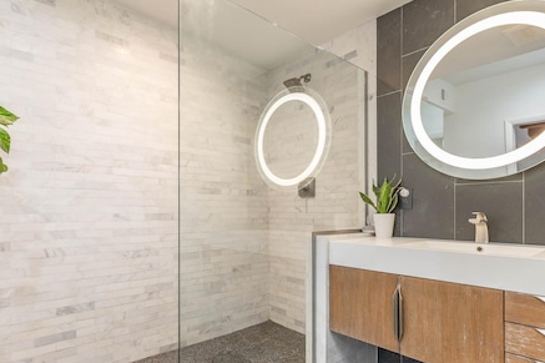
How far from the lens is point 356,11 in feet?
7.46

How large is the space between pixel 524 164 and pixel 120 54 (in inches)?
101

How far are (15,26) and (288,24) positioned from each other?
171 centimetres

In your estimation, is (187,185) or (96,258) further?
(96,258)

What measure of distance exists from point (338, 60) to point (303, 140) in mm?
684

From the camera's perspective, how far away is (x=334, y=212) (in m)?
2.08

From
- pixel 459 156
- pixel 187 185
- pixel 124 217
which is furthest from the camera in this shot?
pixel 124 217

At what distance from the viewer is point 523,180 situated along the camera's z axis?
5.29 feet

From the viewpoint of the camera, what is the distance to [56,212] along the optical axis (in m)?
1.92

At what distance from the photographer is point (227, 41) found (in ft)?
5.57

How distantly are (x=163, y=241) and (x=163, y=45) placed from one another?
1.50 metres

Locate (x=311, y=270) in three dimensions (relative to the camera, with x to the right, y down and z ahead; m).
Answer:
(0.24, 0.56, 1.88)

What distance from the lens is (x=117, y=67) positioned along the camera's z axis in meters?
2.26

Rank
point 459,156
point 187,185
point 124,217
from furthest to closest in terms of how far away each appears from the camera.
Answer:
1. point 124,217
2. point 459,156
3. point 187,185

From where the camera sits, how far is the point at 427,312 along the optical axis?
1.40m

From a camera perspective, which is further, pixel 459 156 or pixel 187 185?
pixel 459 156

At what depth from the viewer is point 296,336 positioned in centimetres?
187

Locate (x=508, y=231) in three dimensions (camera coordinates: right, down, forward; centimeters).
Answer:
(126, 27, 163)

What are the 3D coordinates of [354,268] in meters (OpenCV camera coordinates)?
(0.46, 0.50, 1.71)

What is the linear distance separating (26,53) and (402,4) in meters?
2.35

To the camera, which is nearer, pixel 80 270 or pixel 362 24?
pixel 80 270

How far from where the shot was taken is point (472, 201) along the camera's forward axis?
1.76 m

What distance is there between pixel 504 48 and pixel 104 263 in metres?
2.72
